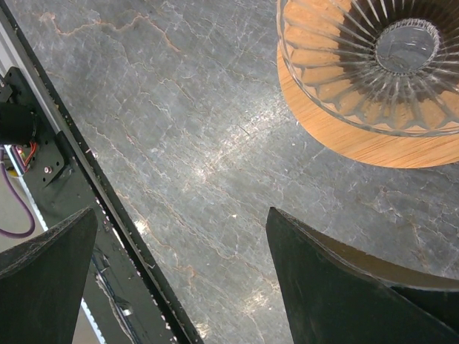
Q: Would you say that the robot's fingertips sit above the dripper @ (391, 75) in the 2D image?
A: no
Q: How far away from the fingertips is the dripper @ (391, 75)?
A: 121 millimetres
